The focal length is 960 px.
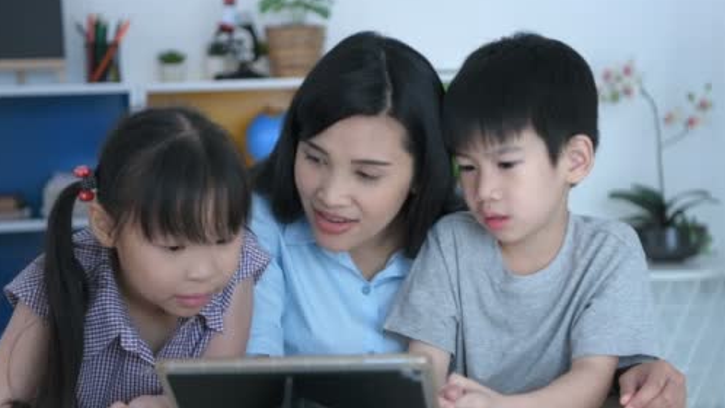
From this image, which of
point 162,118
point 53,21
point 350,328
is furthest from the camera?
point 53,21

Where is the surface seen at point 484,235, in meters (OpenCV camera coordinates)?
(0.17, 0.04, 1.31)

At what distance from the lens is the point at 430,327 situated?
1239mm

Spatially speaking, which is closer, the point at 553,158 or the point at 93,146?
the point at 553,158

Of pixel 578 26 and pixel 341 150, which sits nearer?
pixel 341 150

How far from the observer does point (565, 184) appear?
1.29m

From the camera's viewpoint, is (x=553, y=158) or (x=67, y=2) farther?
(x=67, y=2)

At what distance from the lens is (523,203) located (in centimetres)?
122

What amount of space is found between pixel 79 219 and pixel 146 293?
1.76 meters

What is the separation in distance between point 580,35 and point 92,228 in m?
2.41

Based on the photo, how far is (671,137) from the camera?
128 inches

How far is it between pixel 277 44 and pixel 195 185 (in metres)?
1.91

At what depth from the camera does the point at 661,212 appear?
296 centimetres

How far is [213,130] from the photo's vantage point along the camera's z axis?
113cm

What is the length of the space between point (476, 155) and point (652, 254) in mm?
1798

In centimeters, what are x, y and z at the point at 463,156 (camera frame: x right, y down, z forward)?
(13, -6, 126)

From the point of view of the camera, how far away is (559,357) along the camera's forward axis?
1254mm

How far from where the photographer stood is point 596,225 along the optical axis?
4.30ft

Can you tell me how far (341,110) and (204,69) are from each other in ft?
6.19

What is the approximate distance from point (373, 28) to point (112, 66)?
842 mm

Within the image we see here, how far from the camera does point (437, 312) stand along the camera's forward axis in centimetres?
125

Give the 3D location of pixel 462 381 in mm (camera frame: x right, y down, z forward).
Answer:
(109, 193, 1048)

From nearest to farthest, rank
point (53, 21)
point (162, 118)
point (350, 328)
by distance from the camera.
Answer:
1. point (162, 118)
2. point (350, 328)
3. point (53, 21)
